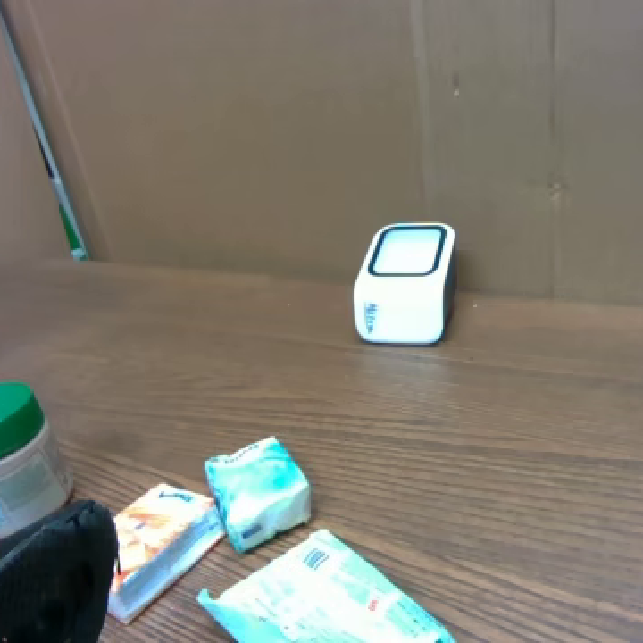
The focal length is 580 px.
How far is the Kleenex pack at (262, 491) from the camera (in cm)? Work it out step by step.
Physical span: about 5.4 cm
Edge pixels: (217, 508), (304, 476)
Span in the image = sqrt((304 - 217)^2 + (508 - 476)^2) = 93 px
Depth = focal length * physical span / span in the image = 580 * 5.4 / 93 = 33.7 cm
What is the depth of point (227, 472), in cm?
36.3
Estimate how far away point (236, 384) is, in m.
0.53
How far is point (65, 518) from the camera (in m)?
0.08
